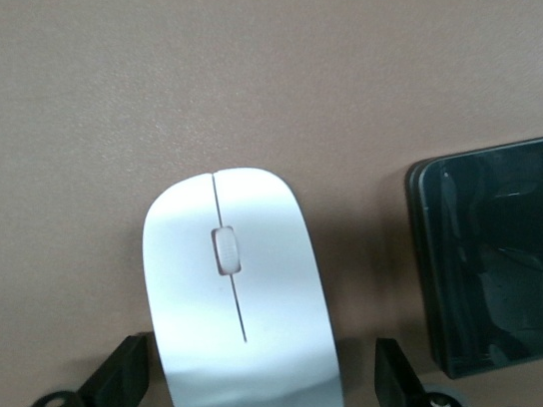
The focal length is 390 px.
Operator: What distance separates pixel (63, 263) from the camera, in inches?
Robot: The depth is 5.9 in.
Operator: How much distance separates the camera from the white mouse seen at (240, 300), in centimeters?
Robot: Its depth is about 13.1 cm.
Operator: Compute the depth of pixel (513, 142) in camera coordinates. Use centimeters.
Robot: About 15.1 cm from the camera.
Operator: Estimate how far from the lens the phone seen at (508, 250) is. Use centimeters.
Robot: The phone seen at (508, 250) sits about 13.8 cm away.
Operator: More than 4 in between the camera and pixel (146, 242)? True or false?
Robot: true
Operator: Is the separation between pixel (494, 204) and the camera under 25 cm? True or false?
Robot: true
